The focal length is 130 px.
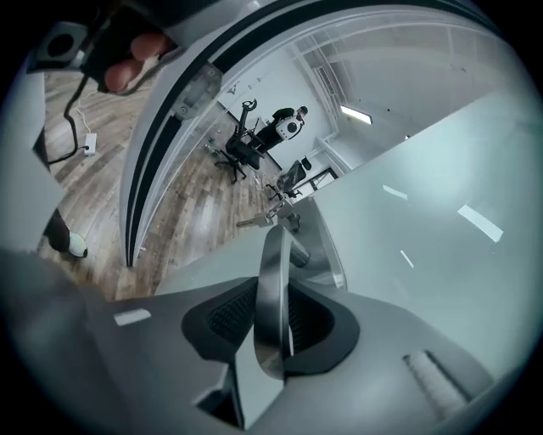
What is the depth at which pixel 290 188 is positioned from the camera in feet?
8.656

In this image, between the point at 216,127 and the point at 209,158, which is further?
the point at 216,127

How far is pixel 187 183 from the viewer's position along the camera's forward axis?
4.068 ft

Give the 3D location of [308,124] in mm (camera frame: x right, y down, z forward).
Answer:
(1148, -2910, 3563)

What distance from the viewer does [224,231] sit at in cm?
140.5

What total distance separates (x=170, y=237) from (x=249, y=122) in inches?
146.37

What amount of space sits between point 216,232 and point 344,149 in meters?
4.286

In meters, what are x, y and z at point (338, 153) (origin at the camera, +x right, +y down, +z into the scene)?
(2.108, -1.950, 3.595)

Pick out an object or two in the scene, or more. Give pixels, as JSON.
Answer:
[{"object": "white cable", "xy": [81, 121]}, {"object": "lever handle", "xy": [276, 254]}]

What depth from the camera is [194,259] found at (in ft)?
3.214

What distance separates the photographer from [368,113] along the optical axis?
2.302 meters

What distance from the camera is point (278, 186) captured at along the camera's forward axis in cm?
273.3

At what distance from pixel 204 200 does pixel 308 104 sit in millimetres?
4091

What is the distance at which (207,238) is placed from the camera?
1.188 metres

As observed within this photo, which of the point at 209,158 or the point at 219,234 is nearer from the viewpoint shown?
the point at 219,234

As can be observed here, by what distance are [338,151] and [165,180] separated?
4.441m

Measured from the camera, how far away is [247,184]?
2.286m

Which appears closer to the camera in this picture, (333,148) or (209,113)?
(209,113)
